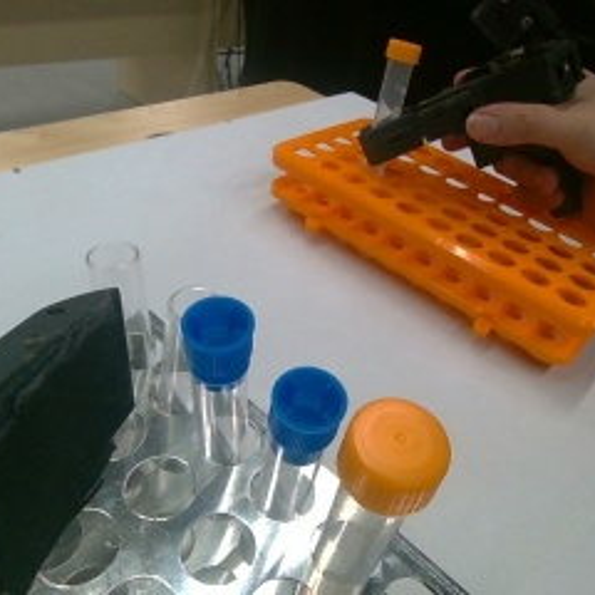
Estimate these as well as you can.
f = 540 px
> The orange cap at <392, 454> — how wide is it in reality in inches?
approximately 0.8 inches
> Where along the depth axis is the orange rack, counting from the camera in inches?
approximately 12.5 inches
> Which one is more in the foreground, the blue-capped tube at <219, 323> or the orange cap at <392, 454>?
the orange cap
